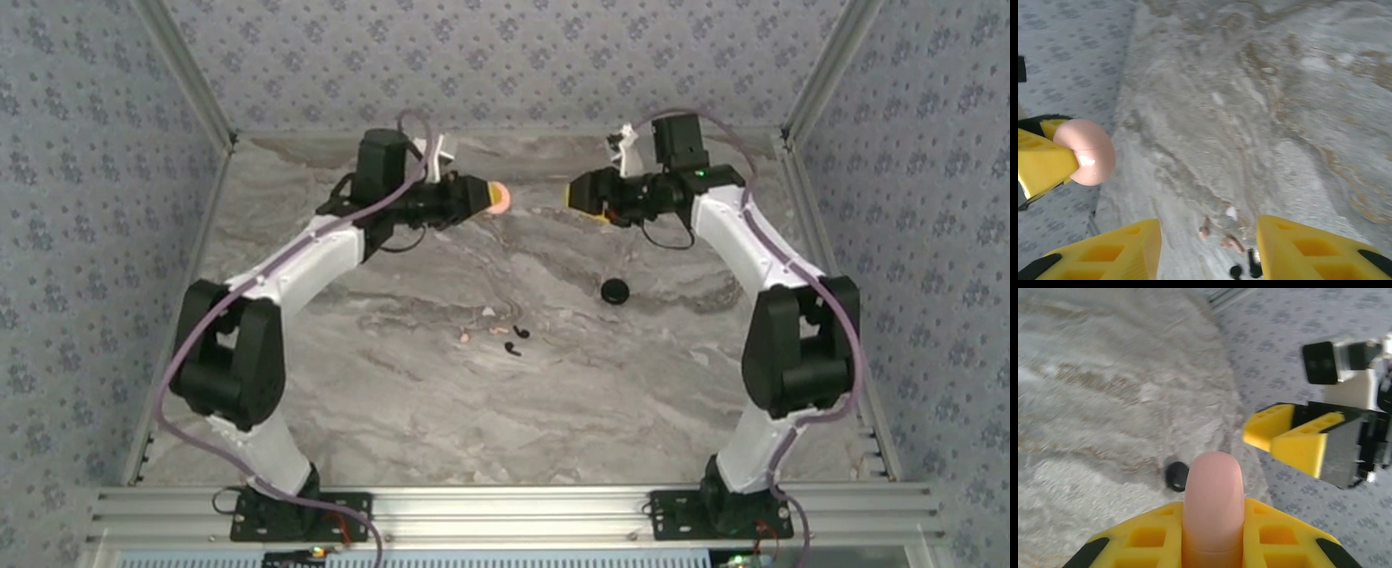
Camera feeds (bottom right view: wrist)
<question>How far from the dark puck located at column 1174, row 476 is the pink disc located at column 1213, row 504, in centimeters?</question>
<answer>29.6</answer>
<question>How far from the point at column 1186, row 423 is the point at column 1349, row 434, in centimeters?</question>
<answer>30.7</answer>
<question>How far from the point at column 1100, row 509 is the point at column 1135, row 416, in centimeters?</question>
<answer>13.7</answer>
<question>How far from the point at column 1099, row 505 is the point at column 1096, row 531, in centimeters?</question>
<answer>2.8</answer>
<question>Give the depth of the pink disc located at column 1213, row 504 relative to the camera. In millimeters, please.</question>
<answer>68</answer>
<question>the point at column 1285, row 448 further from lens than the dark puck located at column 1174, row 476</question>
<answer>No</answer>
